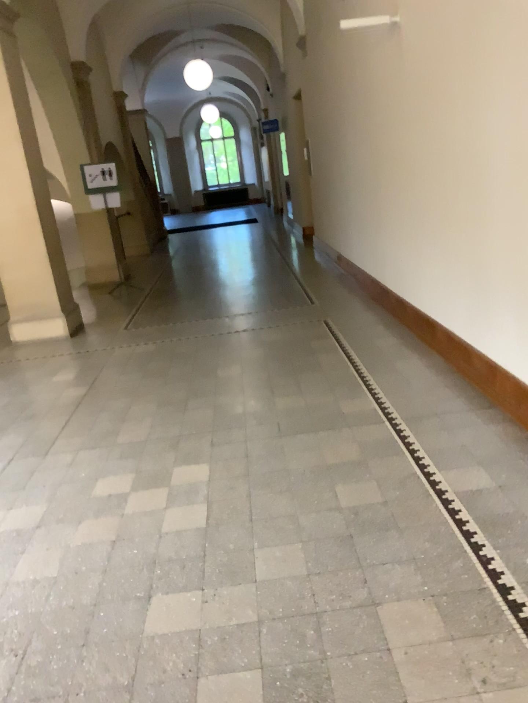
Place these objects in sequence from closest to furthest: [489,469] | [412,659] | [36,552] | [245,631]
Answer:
[412,659]
[245,631]
[36,552]
[489,469]

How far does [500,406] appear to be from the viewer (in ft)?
10.7

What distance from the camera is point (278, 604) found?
206cm

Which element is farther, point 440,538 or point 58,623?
point 440,538

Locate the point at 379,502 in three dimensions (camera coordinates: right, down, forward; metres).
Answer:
(0.51, 0.70, 2.59)

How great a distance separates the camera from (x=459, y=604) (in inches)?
77.4

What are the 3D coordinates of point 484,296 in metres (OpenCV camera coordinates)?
(1.29, -0.27, 3.43)

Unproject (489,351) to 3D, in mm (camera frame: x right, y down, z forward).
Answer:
(1305, 45, 3400)

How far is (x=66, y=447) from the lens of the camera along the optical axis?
3.56 metres

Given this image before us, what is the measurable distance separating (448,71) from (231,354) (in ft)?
8.49

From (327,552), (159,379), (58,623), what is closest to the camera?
(58,623)

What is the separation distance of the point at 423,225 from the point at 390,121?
3.60 ft

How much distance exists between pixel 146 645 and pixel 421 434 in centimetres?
178

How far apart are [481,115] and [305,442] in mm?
1999

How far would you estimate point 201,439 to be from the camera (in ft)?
11.3

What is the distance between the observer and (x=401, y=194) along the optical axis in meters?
4.79

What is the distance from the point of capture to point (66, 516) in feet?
9.17

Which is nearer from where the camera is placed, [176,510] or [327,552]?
[327,552]

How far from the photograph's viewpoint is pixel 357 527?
2.44 meters

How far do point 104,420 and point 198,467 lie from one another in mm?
1060

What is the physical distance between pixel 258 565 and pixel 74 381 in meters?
2.96

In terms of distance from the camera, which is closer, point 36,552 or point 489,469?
point 36,552

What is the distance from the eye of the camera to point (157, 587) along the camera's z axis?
7.32ft
